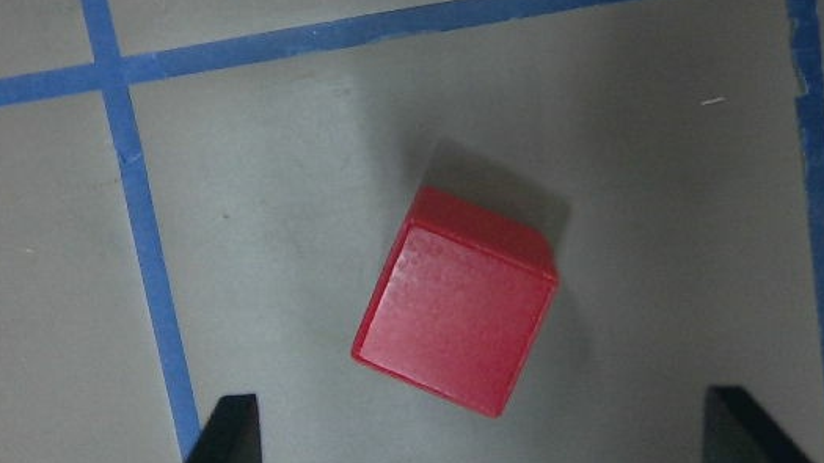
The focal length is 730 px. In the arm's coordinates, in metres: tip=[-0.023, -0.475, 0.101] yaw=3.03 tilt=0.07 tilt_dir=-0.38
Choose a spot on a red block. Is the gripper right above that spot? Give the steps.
Red block: pixel (470, 280)
Going straight down, the gripper lands at: (476, 326)
Gap right in the picture ≈ -0.002 m
Gap up in the picture ≈ 0.014 m
Picture right, in the arm's axes = (cos(yaw), sin(yaw)) = (cos(3.03), sin(3.03)) = (-0.994, 0.111)
Picture up, in the arm's axes = (-sin(yaw), cos(yaw)) = (-0.111, -0.994)
Move = gap right × picture right + gap up × picture up = -0.002 × (-0.994, 0.111) + 0.014 × (-0.111, -0.994) = (0.000, -0.014) m
Target = tip + move = (-0.023, -0.475) + (0.000, -0.014) = (-0.023, -0.489) m
Distance to move = √(0.000² + (-0.014)²) = 0.014 m
Lined up (within 0.02 m)? 0.014 < 0.02, so yes
